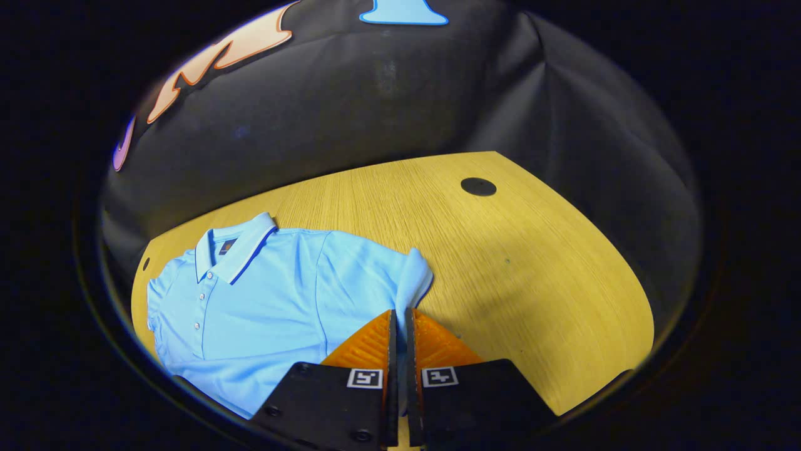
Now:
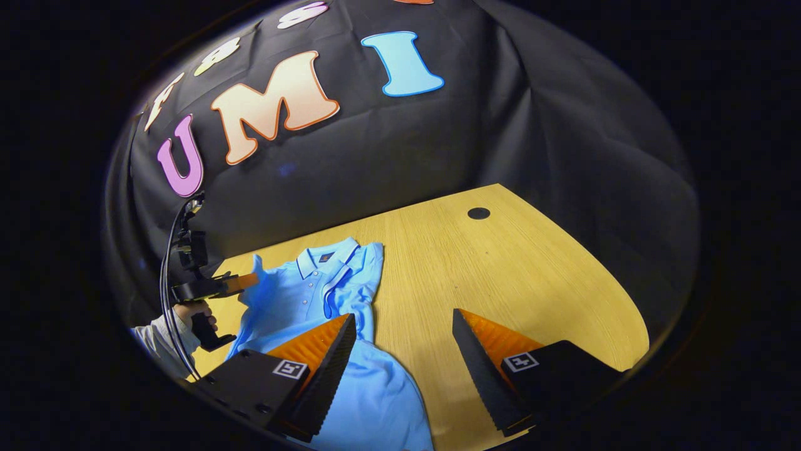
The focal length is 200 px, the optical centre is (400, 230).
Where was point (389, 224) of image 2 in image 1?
[331, 191]
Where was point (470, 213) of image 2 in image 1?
[465, 184]
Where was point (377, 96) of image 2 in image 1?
[348, 21]
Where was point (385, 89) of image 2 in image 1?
[364, 16]
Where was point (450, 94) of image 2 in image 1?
[453, 34]
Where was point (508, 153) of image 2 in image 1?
[509, 119]
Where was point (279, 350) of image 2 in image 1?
on the gripper
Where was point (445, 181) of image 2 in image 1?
[423, 139]
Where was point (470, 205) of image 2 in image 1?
[464, 174]
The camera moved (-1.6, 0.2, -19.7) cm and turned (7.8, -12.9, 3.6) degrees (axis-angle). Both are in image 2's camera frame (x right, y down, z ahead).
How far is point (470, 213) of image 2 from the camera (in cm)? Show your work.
Match in image 1: (465, 184)
Lens distortion: too large to triangulate
Depth by eye ≈ 46.5 cm
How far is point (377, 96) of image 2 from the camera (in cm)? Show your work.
Match in image 1: (348, 21)
Lens distortion: too large to triangulate
Depth by eye ≈ 39.3 cm
